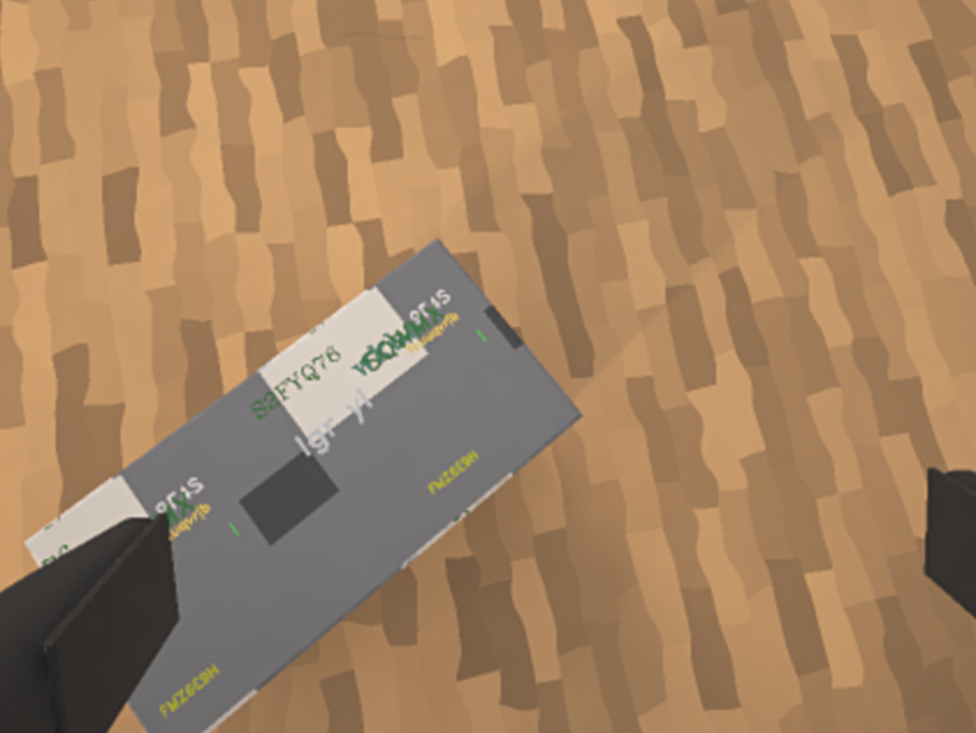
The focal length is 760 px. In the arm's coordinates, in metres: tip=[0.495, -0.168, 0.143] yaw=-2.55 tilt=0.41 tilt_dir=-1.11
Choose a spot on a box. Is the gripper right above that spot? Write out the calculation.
Box: pixel (321, 483)
Spot straight below the gripper: (493, 510)
Gap right in the image ≈ -0.039 m
Gap up in the image ≈ 0.010 m
Image right, in the arm's axes = (cos(yaw), sin(yaw)) = (cos(-2.55), sin(-2.55)) = (-0.830, -0.558)
Image up, in the arm's axes = (-sin(yaw), cos(yaw)) = (0.558, -0.830)
Move = gap right × image right + gap up × image up = -0.039 × (-0.830, -0.558) + 0.010 × (0.558, -0.830) = (0.038, 0.013) m
Target = tip + move = (0.495, -0.168) + (0.038, 0.013) = (0.533, -0.155) m
Distance to move = √(0.038² + 0.013²) = 0.040 m
Lined up (within 0.02 m)? 0.040 ≥ 0.02, so no
